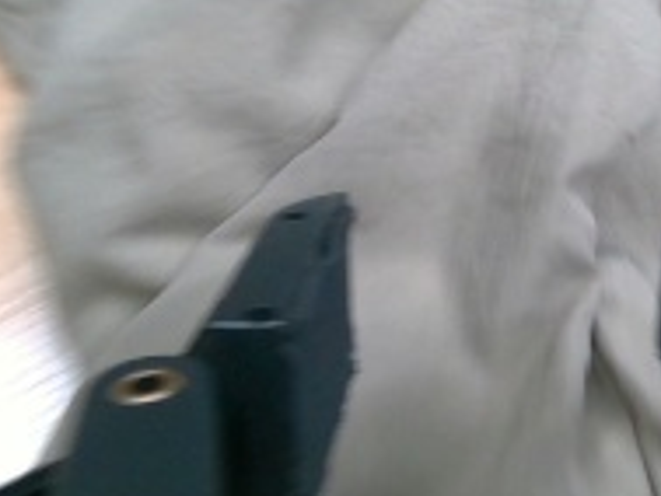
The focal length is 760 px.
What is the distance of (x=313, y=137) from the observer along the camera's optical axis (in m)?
0.199

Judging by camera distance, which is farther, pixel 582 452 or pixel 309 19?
pixel 309 19

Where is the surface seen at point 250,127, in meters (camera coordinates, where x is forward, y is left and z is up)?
(0.198, 0.020, 0.031)

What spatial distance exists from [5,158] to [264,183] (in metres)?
0.065

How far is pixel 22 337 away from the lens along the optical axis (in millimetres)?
180

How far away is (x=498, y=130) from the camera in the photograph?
0.645 feet

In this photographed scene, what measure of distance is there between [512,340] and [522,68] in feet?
0.257

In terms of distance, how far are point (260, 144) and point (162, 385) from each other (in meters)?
0.130

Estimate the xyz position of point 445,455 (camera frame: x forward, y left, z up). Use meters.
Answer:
(0.162, -0.025, -0.044)

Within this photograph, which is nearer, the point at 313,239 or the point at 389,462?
the point at 313,239

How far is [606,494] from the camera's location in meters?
0.162

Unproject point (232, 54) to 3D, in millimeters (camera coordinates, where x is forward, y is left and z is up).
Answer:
(203, 25, 51)

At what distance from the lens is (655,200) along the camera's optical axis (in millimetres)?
197

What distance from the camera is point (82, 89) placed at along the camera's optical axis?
0.655ft

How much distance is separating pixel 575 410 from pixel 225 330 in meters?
0.116

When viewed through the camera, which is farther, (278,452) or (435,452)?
(435,452)

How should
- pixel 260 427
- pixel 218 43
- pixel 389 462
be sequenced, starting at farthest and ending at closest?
pixel 218 43 → pixel 389 462 → pixel 260 427

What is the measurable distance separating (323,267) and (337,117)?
0.391 ft

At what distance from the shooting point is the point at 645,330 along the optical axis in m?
0.177

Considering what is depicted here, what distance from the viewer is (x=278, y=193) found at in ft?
0.619

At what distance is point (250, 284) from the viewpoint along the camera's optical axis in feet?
0.273

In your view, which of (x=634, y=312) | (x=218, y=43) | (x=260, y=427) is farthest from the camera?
(x=218, y=43)
